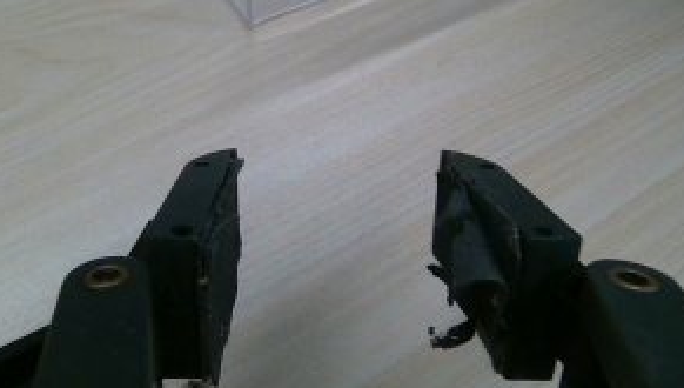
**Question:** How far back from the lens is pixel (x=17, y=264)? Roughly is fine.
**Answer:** Roughly 13 cm.

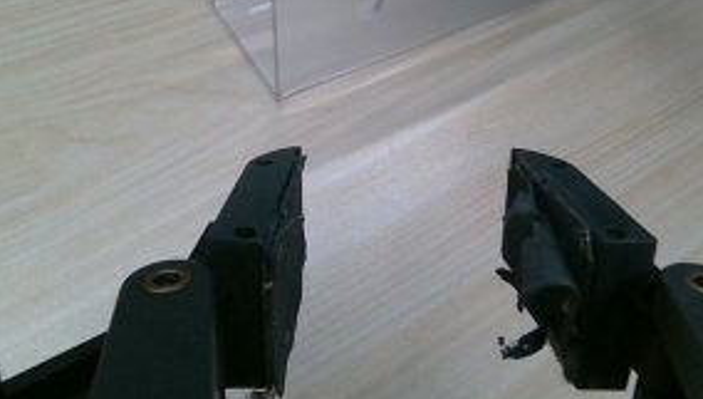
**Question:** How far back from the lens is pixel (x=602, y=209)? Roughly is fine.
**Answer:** Roughly 8 cm.

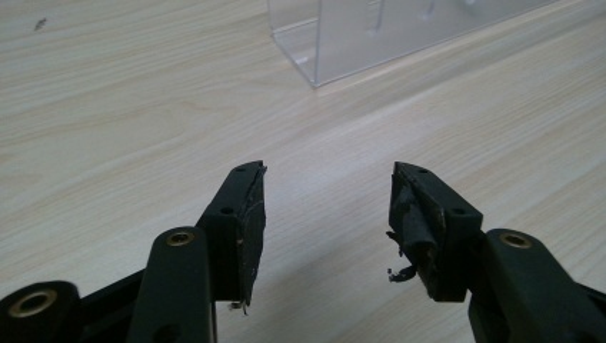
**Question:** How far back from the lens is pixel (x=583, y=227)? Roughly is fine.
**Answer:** Roughly 15 cm.

